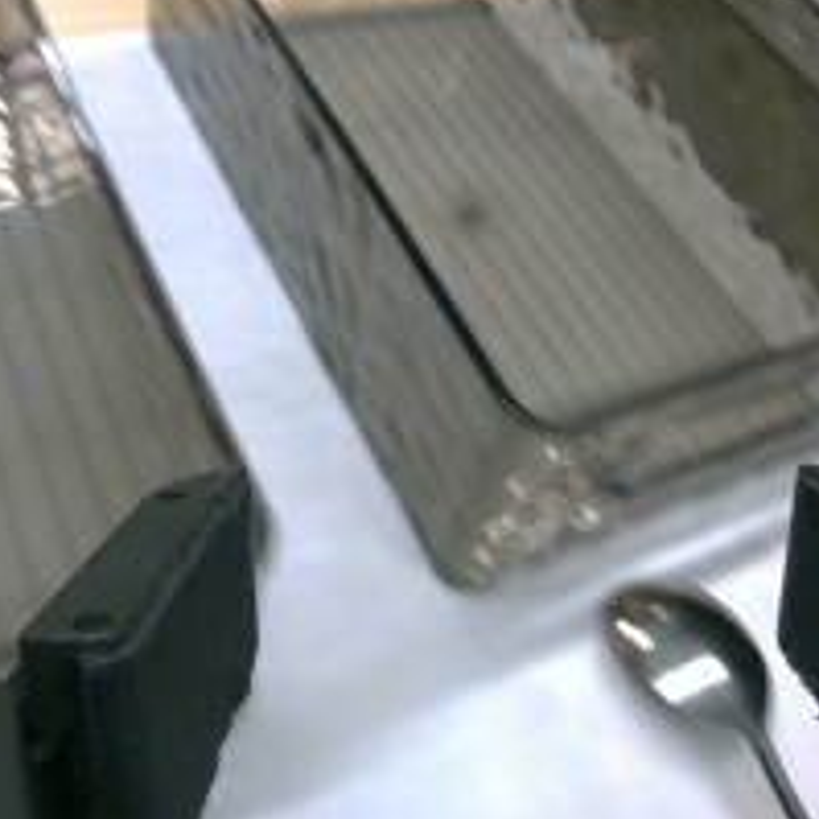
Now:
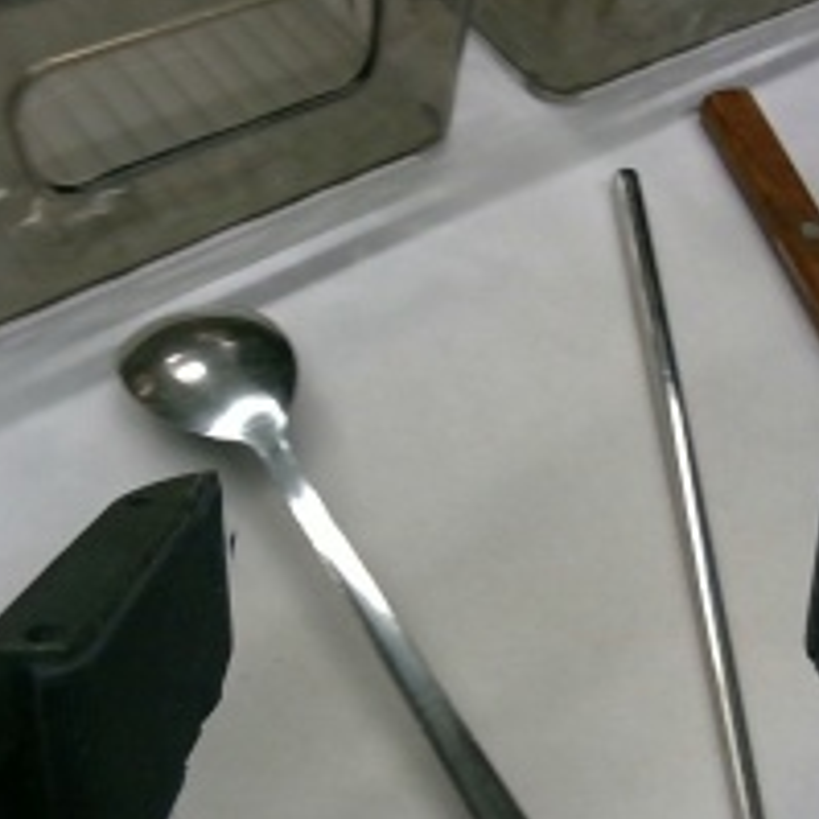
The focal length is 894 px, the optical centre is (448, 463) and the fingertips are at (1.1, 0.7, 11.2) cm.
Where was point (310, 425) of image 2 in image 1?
[767, 711]
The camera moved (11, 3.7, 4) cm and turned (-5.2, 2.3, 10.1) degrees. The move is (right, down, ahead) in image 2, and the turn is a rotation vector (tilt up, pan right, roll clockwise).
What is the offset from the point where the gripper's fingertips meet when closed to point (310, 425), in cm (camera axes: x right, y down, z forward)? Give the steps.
In image 1: (767, 711)
Lens distortion: small
Corrected for the turn = (767, 711) rotated by (5.2, -2.3, -10.1) degrees = (752, 569)
Shift in x = 752 - 310 = 442 px
Pixels from centre = 752 - 448 = 304 px
Depth = (focal length × move right - pixels from centre × move ahead) / shift = (894 × 11 - 304 × 4) / 442 = (9834 - 1216) / 442 = 8618 / 442 = 19.5 cm
Right of the camera = (x - centre x) × depth / focal length = (310 - 448) × 19.5 / 894 = -3.0 cm
Down from the camera = (y - centre y) × depth / focal length = (425 - 463) × 19.5 / 894 = -0.8 cm
Offset = (right, down, depth) - fingertips = (-3.0, -0.8, 19.5) - (1.1, 0.7, 11.2) = (-4.1, -1.5, 8.3) cm
Between the fingers? no
